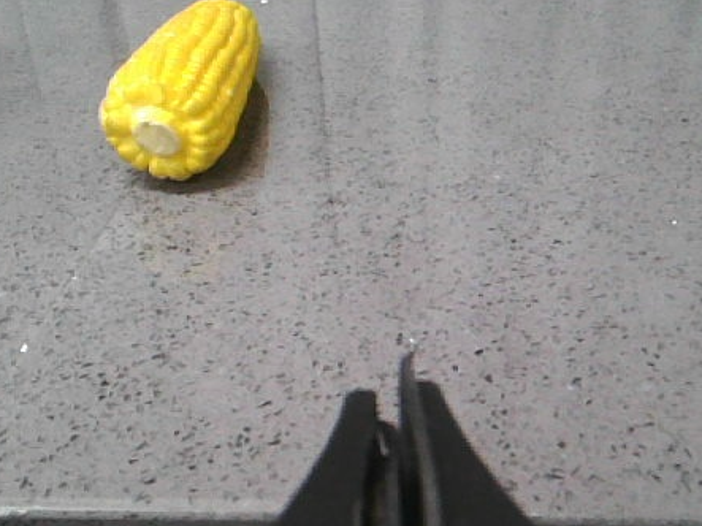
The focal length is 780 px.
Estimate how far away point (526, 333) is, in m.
0.234
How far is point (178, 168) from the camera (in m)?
0.309
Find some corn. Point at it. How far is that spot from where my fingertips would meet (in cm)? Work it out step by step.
Where the fingertips would meet: at (400, 447), depth ~ 11.7 cm
Corn: at (171, 108), depth ~ 30.0 cm
Forward = object depth - fingertip depth = 30.0 - 11.7 = 18.3 cm
Right of the fingertips ~ -8.3 cm
Down from the fingertips ~ -8.0 cm
Total distance = sqrt(forward**2 + right**2 + down**2) = sqrt(18.3**2 + (-8.3)**2 + (-8.0)**2) = 21.6 cm
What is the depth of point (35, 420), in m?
0.211
